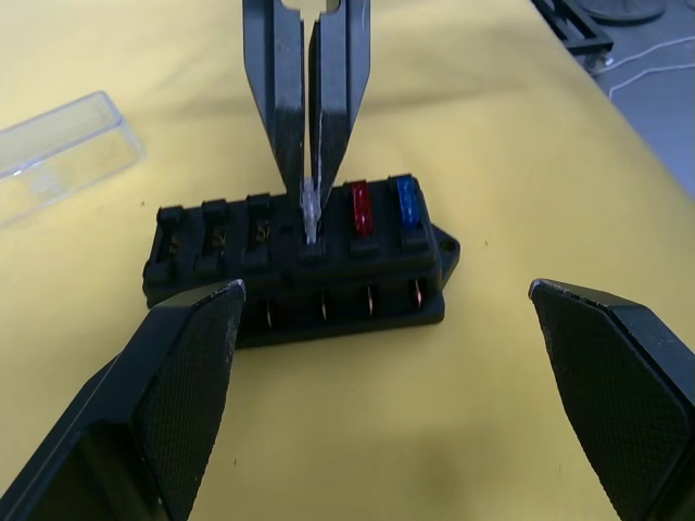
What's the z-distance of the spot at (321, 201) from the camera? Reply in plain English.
That's 0.133 metres.

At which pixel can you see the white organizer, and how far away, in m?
This image doesn't seem to have a white organizer in it.

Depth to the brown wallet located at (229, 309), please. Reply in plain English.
I don't see any brown wallet in this image.

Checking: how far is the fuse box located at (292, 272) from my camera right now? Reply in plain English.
0.130 metres.

